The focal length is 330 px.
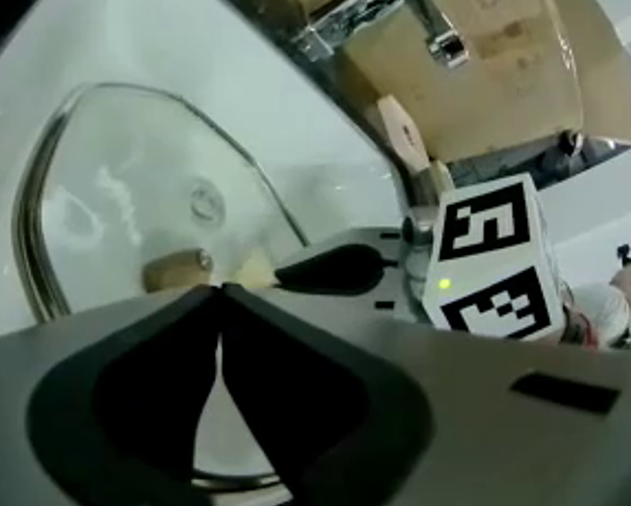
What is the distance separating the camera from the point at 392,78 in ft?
1.39

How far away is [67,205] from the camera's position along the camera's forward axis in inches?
6.43

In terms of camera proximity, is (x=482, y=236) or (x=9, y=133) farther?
(x=482, y=236)

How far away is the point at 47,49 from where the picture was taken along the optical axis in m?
0.11

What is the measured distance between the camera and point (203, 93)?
0.28m

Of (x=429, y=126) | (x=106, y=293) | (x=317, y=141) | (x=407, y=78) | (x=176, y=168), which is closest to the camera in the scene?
(x=106, y=293)

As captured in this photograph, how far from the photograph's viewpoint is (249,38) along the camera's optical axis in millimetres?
234

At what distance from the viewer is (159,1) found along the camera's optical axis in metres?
0.18

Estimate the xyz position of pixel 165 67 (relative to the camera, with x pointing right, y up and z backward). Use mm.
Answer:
(-127, 159, -237)

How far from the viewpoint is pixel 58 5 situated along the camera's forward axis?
0.10 metres

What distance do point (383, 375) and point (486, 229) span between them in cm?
14.8

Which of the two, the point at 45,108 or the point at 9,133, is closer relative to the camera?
the point at 9,133

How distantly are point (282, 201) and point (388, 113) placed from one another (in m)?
0.18

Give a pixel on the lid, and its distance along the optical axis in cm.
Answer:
(111, 194), 20.9 cm

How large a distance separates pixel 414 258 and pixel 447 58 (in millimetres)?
137

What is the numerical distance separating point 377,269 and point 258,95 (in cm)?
19.2

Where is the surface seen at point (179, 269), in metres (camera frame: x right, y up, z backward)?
(-0.098, -0.016, -0.239)

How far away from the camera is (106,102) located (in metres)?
0.20
